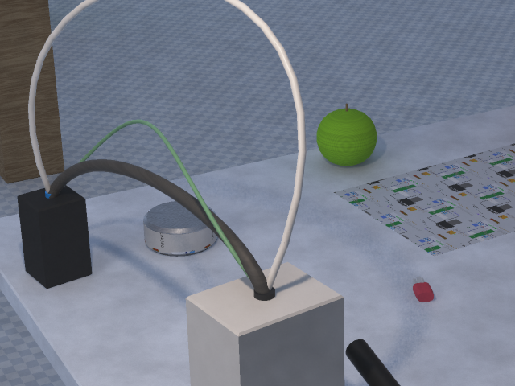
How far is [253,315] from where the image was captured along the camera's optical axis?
110.8 centimetres

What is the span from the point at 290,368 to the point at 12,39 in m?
2.193

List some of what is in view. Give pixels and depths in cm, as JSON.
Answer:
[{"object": "plug", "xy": [422, 289], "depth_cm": 143.2}]

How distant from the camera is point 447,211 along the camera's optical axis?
64.31 inches

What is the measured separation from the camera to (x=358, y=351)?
1207 mm

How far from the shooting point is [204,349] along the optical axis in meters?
1.138

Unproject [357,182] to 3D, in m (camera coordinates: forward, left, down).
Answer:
(1.720, -0.128, -0.013)

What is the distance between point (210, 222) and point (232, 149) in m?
2.290

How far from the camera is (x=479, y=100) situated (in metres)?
3.741

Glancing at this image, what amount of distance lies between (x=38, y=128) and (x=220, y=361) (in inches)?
88.34

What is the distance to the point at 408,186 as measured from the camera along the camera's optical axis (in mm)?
1704

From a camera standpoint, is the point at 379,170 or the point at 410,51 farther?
the point at 410,51

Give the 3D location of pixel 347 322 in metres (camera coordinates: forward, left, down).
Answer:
(1.398, -0.093, 0.134)

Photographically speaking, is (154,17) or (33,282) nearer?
(33,282)

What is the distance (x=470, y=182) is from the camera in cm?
170.9

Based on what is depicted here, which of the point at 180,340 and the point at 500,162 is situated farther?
the point at 500,162

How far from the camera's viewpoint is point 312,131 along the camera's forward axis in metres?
3.563

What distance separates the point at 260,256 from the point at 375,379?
385 mm
